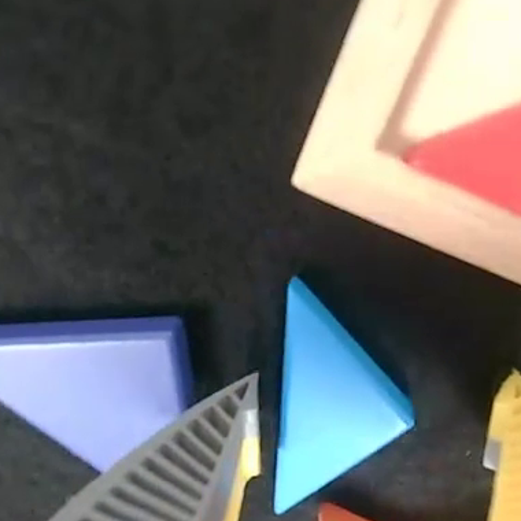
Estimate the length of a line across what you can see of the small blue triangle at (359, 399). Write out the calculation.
Actual size: about 2.6 cm
Edges: (279, 395), (412, 403)
Size in pixels = sqrt((412 - 279)^2 + (403 - 395)^2) = 133 px
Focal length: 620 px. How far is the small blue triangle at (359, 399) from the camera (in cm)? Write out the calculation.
Depth = focal length * actual size / size in pixels = 620 * 2.6 / 133 = 12.1 cm
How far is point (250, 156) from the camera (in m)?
0.104
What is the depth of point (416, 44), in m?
0.092
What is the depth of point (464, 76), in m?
0.097
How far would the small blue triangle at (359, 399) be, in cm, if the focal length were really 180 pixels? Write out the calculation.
Depth = focal length * actual size / size in pixels = 180 * 2.6 / 133 = 3.5 cm
